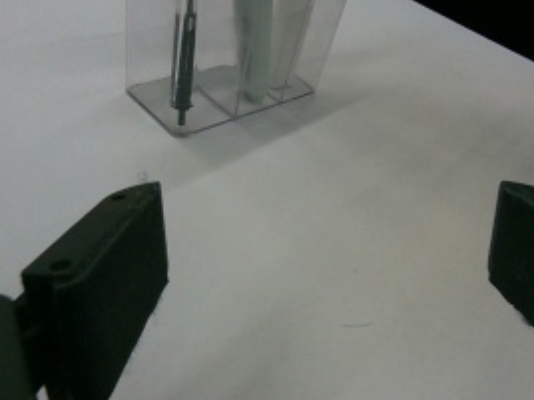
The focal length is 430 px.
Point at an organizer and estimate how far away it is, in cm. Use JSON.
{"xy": [234, 10], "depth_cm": 21.6}
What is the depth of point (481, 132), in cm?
35.0
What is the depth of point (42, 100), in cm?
24.2
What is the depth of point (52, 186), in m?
0.199
